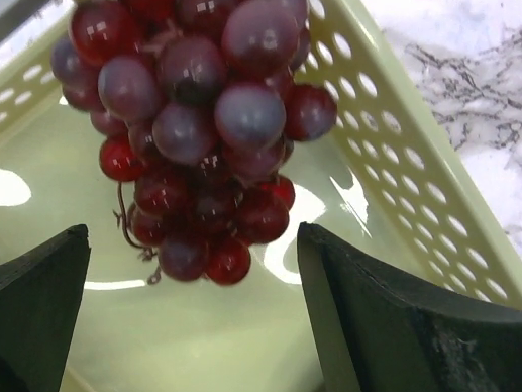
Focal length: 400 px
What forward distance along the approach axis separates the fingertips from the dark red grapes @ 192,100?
The dark red grapes @ 192,100 is 0.01 m ahead.
